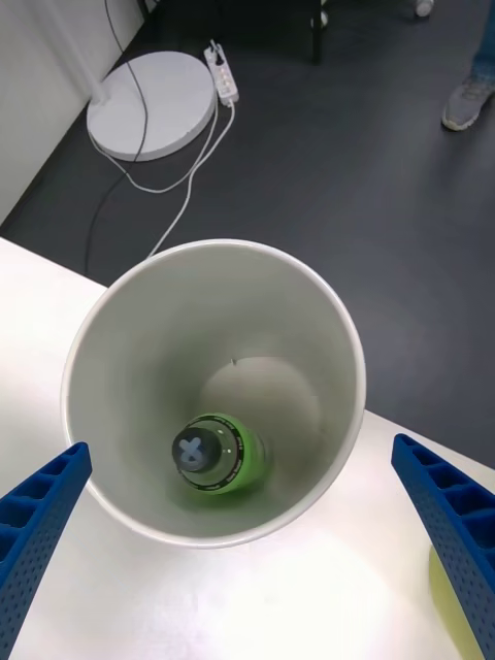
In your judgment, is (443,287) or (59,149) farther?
(59,149)

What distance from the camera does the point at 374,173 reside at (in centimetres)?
141.3

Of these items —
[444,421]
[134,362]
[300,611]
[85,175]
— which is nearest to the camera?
[134,362]

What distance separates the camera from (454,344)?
1156 millimetres

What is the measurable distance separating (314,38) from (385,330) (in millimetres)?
1270

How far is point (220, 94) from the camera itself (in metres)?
1.650

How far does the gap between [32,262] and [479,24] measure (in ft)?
6.322

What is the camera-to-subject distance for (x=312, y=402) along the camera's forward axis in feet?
1.540

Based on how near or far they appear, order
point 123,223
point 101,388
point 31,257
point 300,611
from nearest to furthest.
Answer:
point 101,388
point 300,611
point 31,257
point 123,223

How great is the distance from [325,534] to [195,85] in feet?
5.830

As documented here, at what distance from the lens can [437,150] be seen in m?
1.403

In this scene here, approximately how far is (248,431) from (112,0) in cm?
211.7

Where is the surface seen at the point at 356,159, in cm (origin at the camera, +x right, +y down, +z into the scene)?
(40.5, -62.5, 144.9)

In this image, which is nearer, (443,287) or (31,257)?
(31,257)

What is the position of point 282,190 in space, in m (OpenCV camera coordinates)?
(0.138, -0.513, 1.453)

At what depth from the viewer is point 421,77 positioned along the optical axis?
153.6cm

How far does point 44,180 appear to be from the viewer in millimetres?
1681

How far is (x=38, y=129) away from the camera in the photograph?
1.622 metres

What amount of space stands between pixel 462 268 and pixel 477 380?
350 millimetres

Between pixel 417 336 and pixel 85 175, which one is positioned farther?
pixel 85 175

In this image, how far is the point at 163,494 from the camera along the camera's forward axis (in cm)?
32.3

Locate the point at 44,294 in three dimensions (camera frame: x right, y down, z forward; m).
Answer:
(-0.296, -0.058, 0.601)

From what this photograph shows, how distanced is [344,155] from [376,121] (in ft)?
0.642
